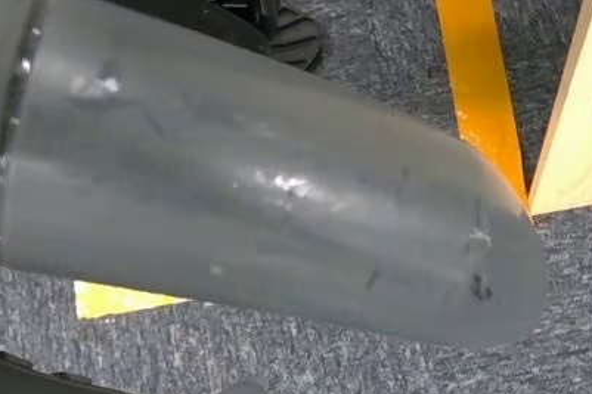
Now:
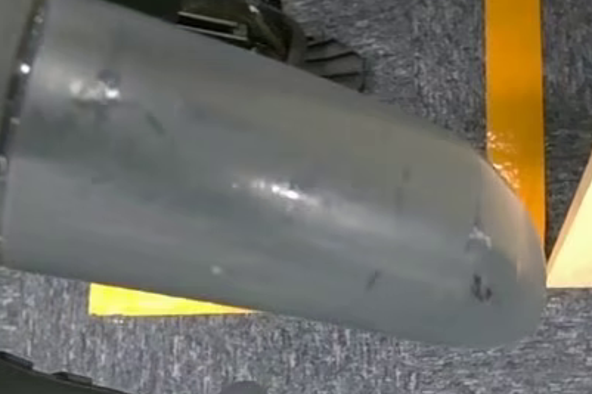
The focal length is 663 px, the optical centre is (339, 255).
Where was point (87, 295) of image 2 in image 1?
[74, 291]
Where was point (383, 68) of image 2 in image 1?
[337, 30]
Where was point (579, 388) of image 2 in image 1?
[579, 307]
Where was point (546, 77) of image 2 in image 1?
[499, 14]
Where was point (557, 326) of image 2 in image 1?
[549, 251]
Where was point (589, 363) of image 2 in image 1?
[585, 281]
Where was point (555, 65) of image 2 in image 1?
[505, 2]
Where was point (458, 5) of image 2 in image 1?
out of view
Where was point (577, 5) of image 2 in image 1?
out of view
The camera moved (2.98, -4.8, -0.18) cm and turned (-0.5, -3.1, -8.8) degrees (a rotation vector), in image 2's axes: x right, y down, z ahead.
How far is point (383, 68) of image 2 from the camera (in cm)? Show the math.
In image 1: (337, 30)
Lens distortion: small
Corrected for the turn = (337, 30) rotated by (0.5, 3.1, 8.8) degrees = (408, 28)
Parallax in y = 28 − 68 = -40 px
Pixels from centre = 28 − 255 = -227 px
Depth = (focal length × move down − pixels from centre × move ahead) ÷ parallax = (663 × (-4.8) − (-227) × (-0.18)) ÷ (-40) = (-3182.4 − 40.86) ÷ (-40) = -3223.26 ÷ (-40) = 80.6 cm
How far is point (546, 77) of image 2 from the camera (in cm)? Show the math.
In image 1: (499, 14)
Lens distortion: small
Corrected for the turn = (499, 14) rotated by (0.5, 3.1, 8.8) degrees = (574, 34)
Parallax in y = 34 − 77 = -43 px
Pixels from centre = 34 − 255 = -221 px
Depth = (focal length × move down − pixels from centre × move ahead) ÷ parallax = (663 × (-4.8) − (-221) × (-0.18)) ÷ (-43) = (-3182.4 − 39.78) ÷ (-43) = -3222.18 ÷ (-43) = 74.9 cm
